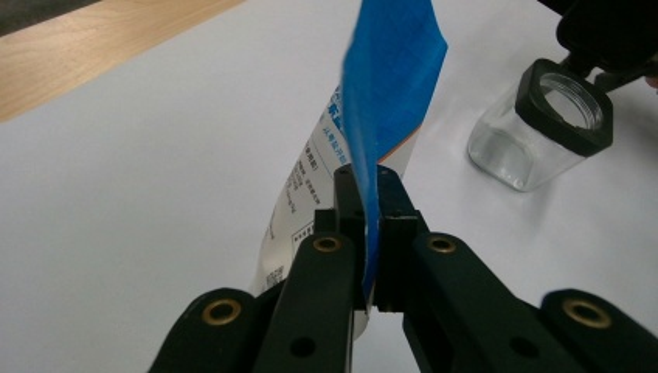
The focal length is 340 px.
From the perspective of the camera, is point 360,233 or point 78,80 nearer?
point 360,233

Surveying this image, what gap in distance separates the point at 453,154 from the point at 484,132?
33mm

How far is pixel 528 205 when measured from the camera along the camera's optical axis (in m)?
0.307

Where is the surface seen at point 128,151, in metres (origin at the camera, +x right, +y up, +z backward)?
(-0.140, 0.025, -0.234)

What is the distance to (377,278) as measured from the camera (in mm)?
84

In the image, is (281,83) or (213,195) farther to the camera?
(281,83)

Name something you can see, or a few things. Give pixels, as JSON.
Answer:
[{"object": "carton", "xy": [388, 100]}]

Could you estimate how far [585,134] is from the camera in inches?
9.62

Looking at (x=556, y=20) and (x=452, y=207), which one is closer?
(x=452, y=207)

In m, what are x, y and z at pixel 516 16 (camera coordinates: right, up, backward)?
(0.266, 0.243, -0.476)

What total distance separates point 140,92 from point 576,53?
35.6cm

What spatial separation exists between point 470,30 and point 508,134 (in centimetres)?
22.1

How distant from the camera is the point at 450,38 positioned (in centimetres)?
40.6

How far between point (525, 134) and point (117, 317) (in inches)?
11.99

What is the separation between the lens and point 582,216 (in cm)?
31.9

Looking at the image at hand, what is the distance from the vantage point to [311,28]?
0.348 meters

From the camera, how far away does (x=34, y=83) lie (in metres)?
0.266

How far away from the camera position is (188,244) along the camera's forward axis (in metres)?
0.214
